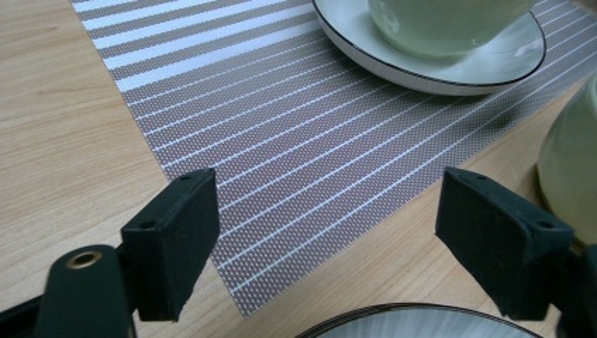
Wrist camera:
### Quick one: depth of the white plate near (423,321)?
Around 0.105m.

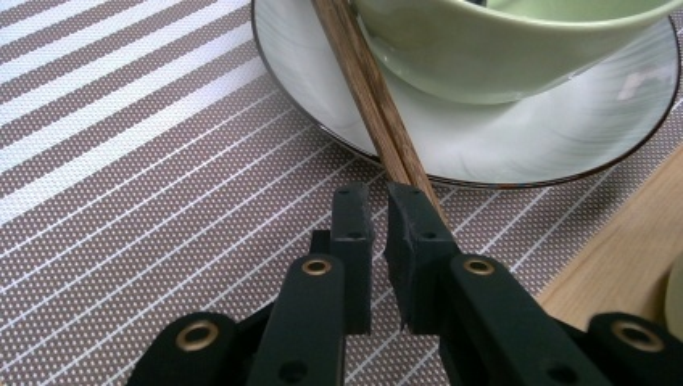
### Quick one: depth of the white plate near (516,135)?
Around 0.152m.

